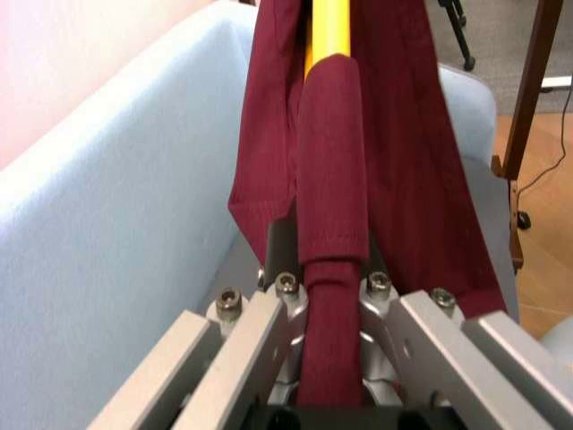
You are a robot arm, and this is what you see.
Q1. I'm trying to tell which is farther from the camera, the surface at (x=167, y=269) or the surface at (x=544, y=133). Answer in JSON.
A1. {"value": "surface at (x=544, y=133)"}

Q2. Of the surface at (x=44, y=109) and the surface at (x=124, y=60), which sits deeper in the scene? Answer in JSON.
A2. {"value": "surface at (x=124, y=60)"}

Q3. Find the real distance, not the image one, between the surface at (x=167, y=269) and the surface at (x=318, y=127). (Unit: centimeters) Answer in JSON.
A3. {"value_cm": 56.7}

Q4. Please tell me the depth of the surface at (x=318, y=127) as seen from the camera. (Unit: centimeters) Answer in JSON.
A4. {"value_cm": 11.1}

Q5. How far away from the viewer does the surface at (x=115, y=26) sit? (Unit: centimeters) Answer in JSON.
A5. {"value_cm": 63.1}

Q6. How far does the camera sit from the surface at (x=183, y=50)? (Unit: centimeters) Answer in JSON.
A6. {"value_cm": 61.9}

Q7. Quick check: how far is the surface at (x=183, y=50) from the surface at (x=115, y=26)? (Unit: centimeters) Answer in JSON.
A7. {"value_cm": 16.0}

